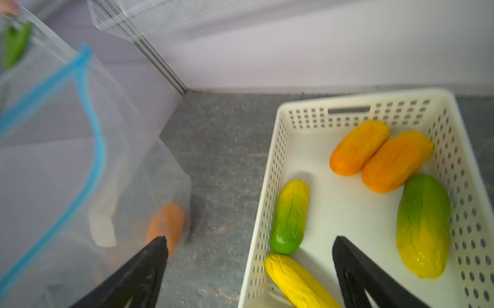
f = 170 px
Looking at this picture, how long is the large orange mango @ (361, 143) (cm)? Answer in JSON.
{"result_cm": 11.0}
I'm trying to figure out if the yellow mango @ (299, 286) or the large orange mango @ (361, 143) is closer to the camera. Which? Answer in JSON.
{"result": "yellow mango"}
